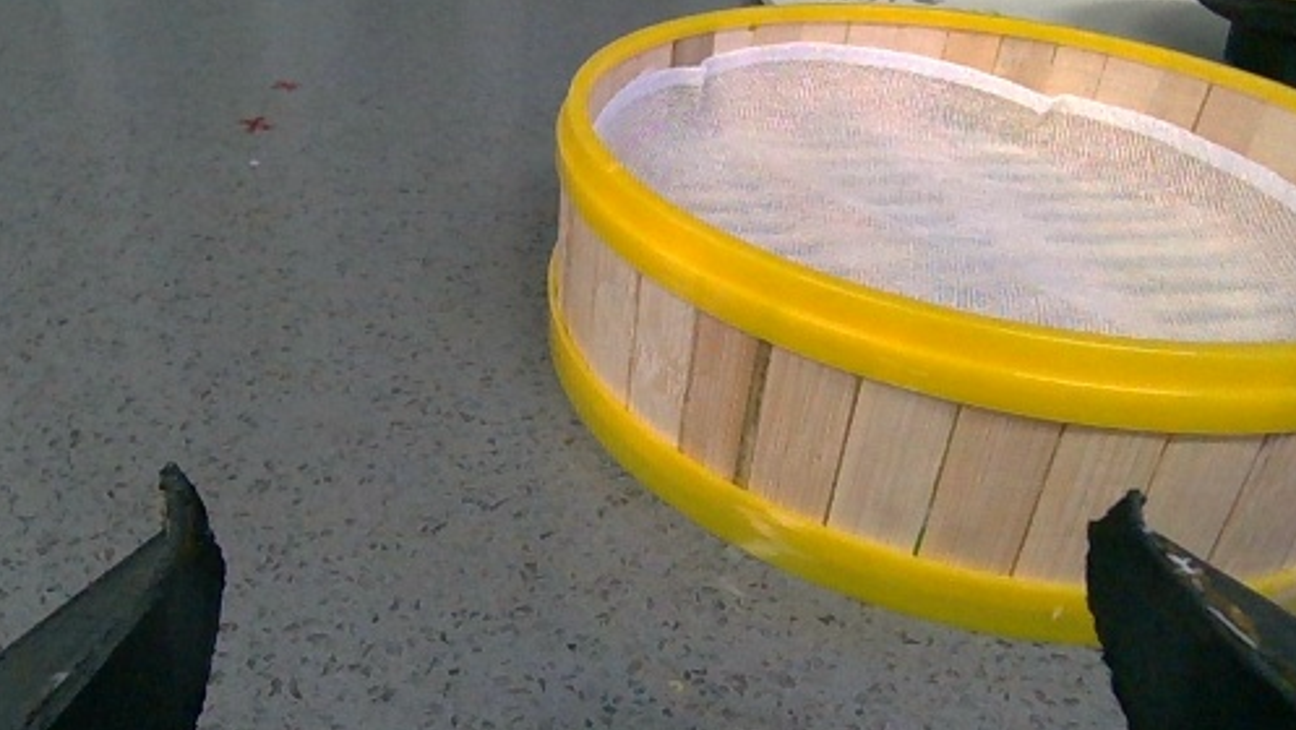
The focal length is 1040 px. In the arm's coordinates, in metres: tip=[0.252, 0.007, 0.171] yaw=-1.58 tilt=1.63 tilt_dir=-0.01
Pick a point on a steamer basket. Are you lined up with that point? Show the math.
Steamer basket: at (913, 454)
Where the gripper would land, going straight down: below the image
Gap right in the image ≈ 0.059 m
Gap up in the image ≈ 0.081 m
Image right, in the arm's axes = (cos(yaw), sin(yaw)) = (cos(-1.58), sin(-1.58)) = (-0.009, -1.000)
Image up, in the arm's axes = (-sin(yaw), cos(yaw)) = (1.000, -0.009)
Move = gap right × image right + gap up × image up = 0.059 × (-0.009, -1.000) + 0.081 × (1.000, -0.009) = (0.080, -0.060) m
New position = tip + move = (0.252, 0.007) + (0.080, -0.060) = (0.332, -0.053) m
Length of the move = √(0.080² + (-0.060)²) = 0.100 m
Lined up (within 0.02 m)? 0.100 ≥ 0.02, so no
